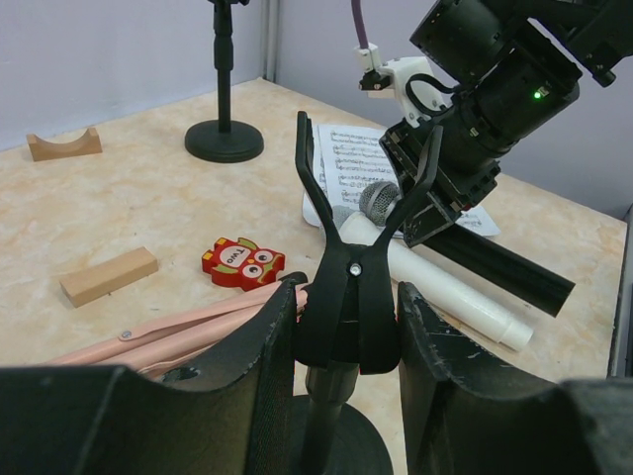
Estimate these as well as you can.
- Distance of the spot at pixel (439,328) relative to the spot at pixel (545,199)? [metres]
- 0.608 m
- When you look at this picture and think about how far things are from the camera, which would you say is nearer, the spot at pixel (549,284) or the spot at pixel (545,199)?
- the spot at pixel (549,284)
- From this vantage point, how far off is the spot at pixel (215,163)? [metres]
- 0.589 m
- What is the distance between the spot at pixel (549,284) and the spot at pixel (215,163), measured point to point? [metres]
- 0.434 m
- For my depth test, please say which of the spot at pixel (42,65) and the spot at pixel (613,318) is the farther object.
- the spot at pixel (42,65)
